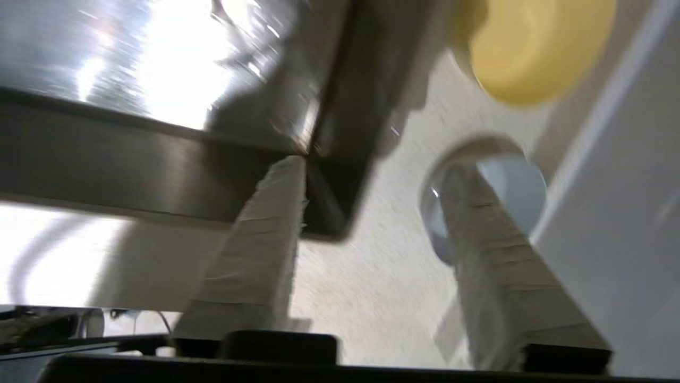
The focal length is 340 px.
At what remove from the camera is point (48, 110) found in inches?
16.26

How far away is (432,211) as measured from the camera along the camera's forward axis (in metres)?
0.366

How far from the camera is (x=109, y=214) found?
0.948ft

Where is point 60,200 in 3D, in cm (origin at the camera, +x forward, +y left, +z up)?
(28.1, 23.3, -0.6)

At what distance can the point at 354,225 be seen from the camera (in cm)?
35.1

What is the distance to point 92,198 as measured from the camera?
29.4cm

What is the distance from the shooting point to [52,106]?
1.364 ft

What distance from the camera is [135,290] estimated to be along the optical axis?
0.316m

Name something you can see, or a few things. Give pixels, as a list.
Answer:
- grey-blue bowl (510,181)
- yellow bowl (537,48)
- steel sink (133,165)
- speckled desk (367,277)

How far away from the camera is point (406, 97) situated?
31.6cm
